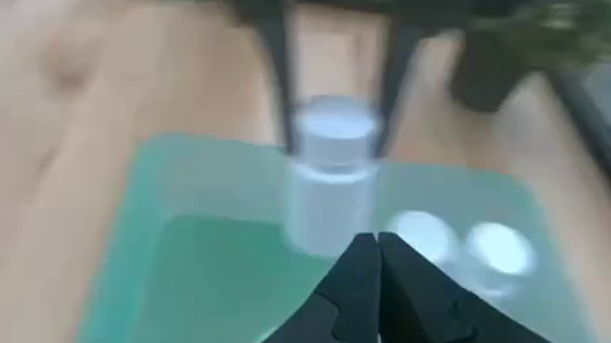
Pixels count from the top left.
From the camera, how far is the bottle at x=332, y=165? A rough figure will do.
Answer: approx. 191 mm
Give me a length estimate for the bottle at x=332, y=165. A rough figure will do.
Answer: approx. 75 mm
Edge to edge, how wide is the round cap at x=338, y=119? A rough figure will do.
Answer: approx. 34 mm
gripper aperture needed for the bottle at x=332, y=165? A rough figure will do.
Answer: approx. 37 mm
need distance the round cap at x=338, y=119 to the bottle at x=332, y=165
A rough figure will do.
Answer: approx. 19 mm
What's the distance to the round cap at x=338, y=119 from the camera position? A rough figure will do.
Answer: approx. 193 mm
